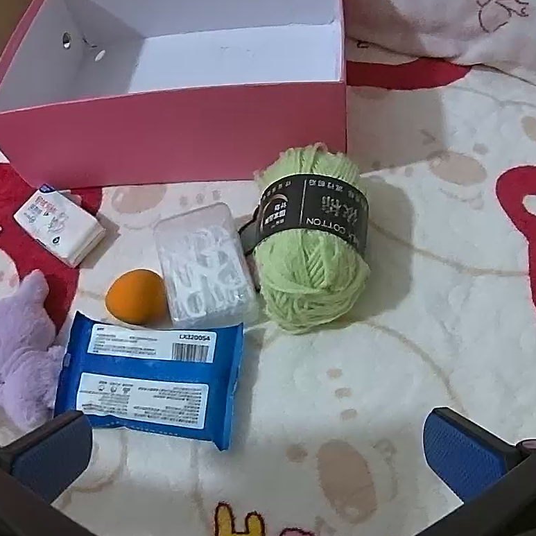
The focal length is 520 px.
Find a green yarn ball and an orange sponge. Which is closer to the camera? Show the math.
Green yarn ball: at (313, 244), depth ≈ 30.1 cm
Orange sponge: at (136, 294), depth ≈ 34.6 cm
Depths: 30.1 < 34.6
Closer: green yarn ball
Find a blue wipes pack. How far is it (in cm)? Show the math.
Position in the image: (152, 379)
Edge pixels: (142, 431), (156, 330)
Apparent size = √((156 − 142)² + (431 − 330)²) = 102 px
True size ≈ 6.8 cm
Distance = focal length × true size / apparent size = 520 × 6.8 / 102 = 34.7 cm
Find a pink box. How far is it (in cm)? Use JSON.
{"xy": [184, 133], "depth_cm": 35.8}
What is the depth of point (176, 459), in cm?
32.1
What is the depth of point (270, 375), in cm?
33.8
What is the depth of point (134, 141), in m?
0.369
